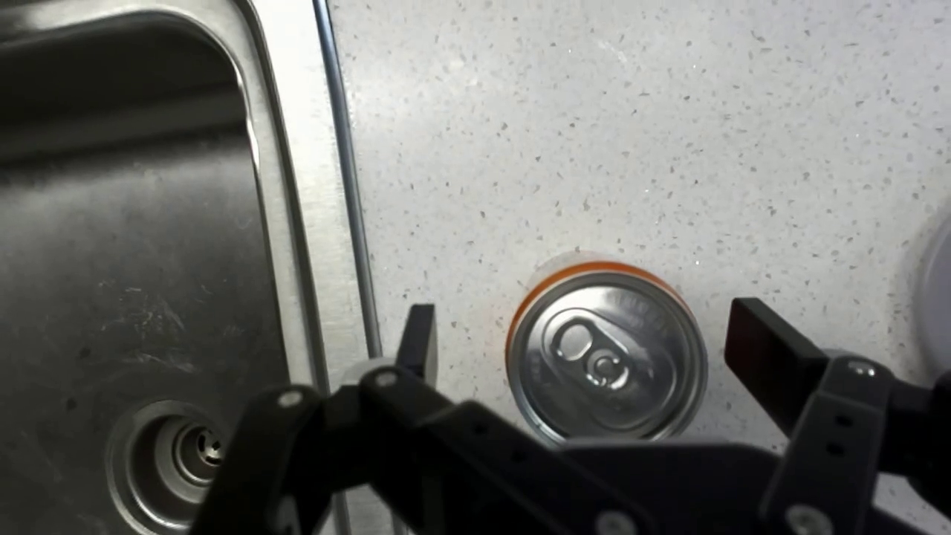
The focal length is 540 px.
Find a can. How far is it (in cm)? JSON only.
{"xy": [605, 351], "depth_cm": 15.4}
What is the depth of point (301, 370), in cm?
27.2
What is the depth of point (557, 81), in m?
0.256
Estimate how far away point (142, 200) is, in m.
0.390
